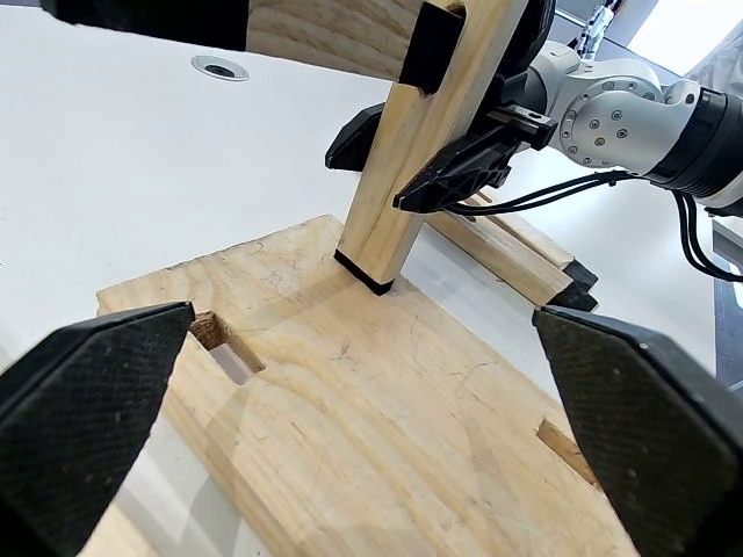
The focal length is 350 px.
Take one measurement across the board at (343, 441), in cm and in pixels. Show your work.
True size ≈ 14.0 cm
Endpoints: (243, 517), (479, 340)
Size in pixels = √((479 − 243)² + (517 − 340)²) = 295 px
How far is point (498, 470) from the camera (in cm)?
14.9
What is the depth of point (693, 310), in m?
0.40
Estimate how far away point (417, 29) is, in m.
0.13
